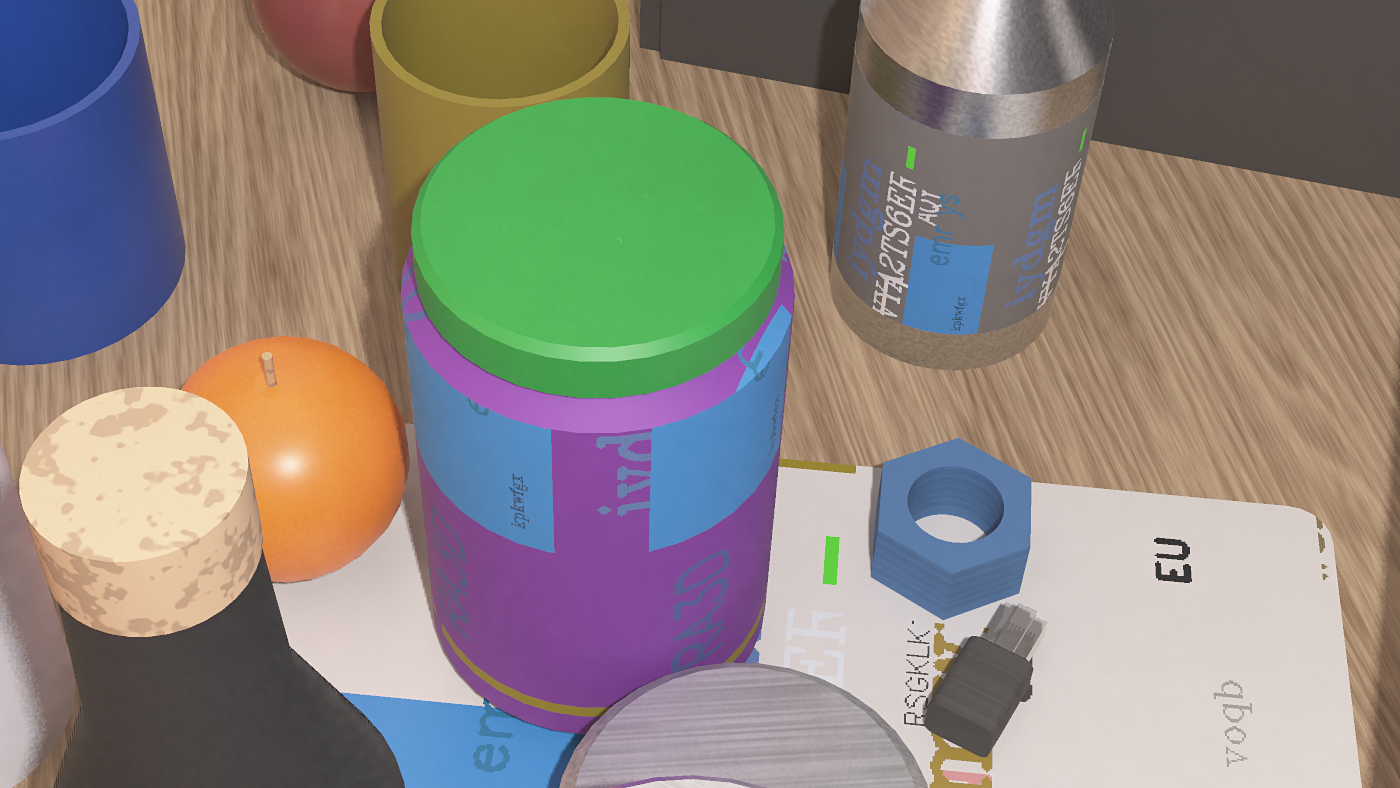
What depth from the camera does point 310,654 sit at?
1.811ft

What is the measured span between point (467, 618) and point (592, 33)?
17.6 cm

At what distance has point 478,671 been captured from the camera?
531 millimetres

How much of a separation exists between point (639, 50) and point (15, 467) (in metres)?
0.239

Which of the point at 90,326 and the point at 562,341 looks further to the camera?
the point at 90,326

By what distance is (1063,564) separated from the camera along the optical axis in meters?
0.578

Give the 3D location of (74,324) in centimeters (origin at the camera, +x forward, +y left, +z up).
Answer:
(60.5, 17.1, 1.9)

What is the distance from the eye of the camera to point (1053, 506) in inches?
23.24

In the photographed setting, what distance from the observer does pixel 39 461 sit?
29.5cm

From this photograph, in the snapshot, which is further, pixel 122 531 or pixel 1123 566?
pixel 1123 566

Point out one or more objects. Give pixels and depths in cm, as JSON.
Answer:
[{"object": "plug", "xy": [987, 681], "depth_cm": 53.8}, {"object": "nut", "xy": [963, 495], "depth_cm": 58.0}]

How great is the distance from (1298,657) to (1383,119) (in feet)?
0.594

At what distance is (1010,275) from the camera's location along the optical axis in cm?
59.6

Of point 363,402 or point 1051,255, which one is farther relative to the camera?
point 1051,255

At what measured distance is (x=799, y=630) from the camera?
561 mm

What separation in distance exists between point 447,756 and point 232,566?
245mm

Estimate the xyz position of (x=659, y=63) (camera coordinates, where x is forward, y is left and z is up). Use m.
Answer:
(0.703, 0.013, 0.105)

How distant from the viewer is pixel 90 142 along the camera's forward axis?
56.7 centimetres
